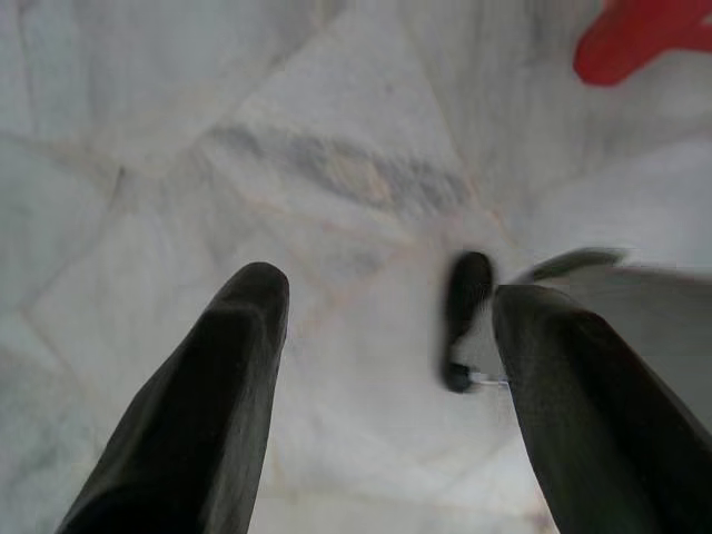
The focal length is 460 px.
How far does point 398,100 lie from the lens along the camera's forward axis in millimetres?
622

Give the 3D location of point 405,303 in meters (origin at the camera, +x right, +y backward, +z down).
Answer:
(0.065, -0.636, 0.050)

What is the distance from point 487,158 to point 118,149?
1.773ft

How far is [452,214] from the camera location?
62.4cm

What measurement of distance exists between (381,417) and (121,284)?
437mm

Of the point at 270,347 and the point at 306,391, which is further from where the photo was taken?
the point at 306,391

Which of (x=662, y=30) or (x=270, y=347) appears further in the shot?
(x=662, y=30)

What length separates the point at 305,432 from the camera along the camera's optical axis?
2.167 ft

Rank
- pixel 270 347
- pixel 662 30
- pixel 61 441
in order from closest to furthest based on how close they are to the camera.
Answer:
1. pixel 270 347
2. pixel 662 30
3. pixel 61 441

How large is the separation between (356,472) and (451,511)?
0.478 ft

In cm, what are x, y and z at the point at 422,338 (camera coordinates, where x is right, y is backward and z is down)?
(8.8, -63.5, 10.0)

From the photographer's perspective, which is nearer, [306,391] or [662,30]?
[662,30]

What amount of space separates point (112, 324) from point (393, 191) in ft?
1.540

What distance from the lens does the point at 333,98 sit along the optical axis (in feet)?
2.067

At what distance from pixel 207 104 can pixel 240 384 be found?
0.670 m

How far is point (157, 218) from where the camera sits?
667mm

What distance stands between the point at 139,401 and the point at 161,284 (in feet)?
2.181

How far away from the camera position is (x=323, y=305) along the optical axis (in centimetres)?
64.7

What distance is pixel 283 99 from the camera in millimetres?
637

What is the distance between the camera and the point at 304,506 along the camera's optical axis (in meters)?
0.666

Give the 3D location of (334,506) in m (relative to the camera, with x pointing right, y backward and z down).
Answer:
(-0.037, -0.662, 0.353)

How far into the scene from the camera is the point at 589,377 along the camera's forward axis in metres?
0.065

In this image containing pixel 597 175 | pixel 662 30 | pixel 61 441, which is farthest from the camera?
pixel 61 441
